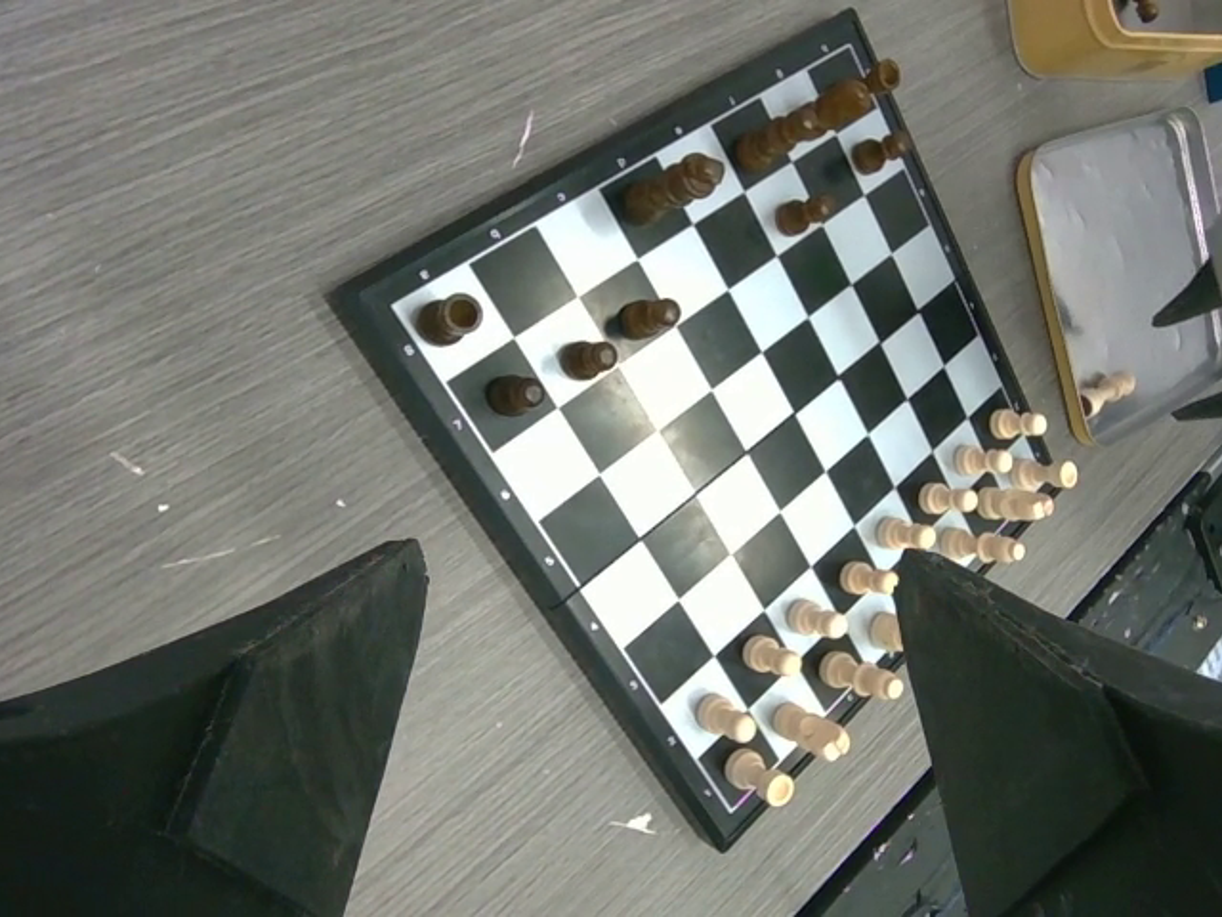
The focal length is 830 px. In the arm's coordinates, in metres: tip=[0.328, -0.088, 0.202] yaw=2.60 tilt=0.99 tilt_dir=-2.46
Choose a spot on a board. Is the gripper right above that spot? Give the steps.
Board: at (680, 495)
Where the gripper would land: (434, 523)
Error right in the image ≈ 0.099 m
Error up in the image ≈ 0.010 m
Image right, in the arm's axes = (cos(yaw), sin(yaw)) = (cos(2.60), sin(2.60)) = (-0.857, 0.516)
Image up, in the arm's axes = (-sin(yaw), cos(yaw)) = (-0.516, -0.857)
Move = error right × image right + error up × image up = 0.099 × (-0.857, 0.516) + 0.010 × (-0.516, -0.857) = (-0.090, 0.043) m
Target = tip + move = (0.328, -0.088) + (-0.090, 0.043) = (0.238, -0.045) m
Distance to move = √((-0.090)² + 0.043²) = 0.100 m
Lined up (within 0.02 m)? 0.100 ≥ 0.02, so no
